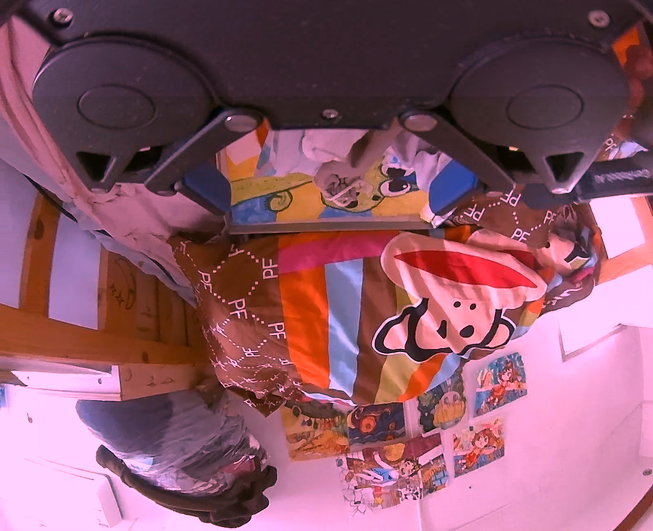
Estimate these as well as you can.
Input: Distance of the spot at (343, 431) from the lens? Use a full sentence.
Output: The image puts the spot at (343, 431) at a depth of 1.46 meters.
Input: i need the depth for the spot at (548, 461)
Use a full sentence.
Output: The image puts the spot at (548, 461) at a depth of 1.48 meters.
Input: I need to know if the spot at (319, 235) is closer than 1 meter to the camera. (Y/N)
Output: Y
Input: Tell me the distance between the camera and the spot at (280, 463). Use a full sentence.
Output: Measured from the camera, the spot at (280, 463) is 1.37 meters away.
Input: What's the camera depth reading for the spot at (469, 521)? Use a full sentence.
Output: The distance from the camera to the spot at (469, 521) is 1.36 meters.
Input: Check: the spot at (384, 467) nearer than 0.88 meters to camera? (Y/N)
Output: N
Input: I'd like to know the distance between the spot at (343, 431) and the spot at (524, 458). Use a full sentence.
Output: The real-world distance between the spot at (343, 431) and the spot at (524, 458) is approximately 1.34 meters.
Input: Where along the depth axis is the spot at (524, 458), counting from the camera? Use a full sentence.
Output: The image puts the spot at (524, 458) at a depth of 1.47 meters.
